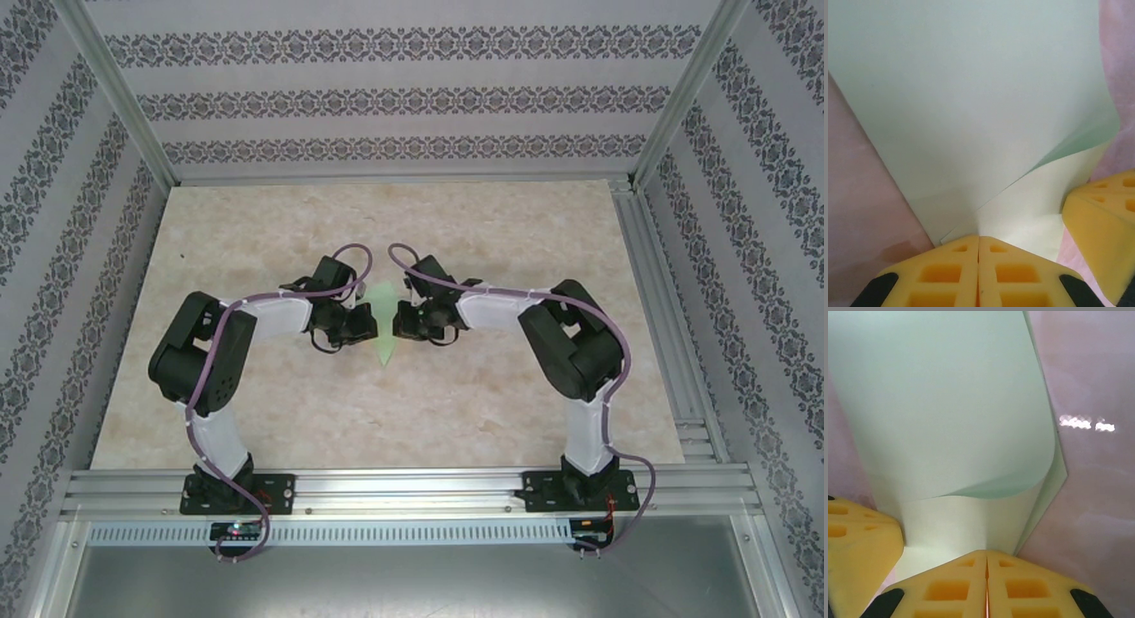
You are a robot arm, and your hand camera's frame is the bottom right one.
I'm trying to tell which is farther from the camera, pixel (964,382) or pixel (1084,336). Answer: pixel (964,382)
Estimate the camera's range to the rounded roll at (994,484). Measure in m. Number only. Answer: 0.085
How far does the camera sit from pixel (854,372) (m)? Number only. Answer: 0.113
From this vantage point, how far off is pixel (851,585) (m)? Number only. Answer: 0.089
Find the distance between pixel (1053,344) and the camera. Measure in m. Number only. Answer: 0.067
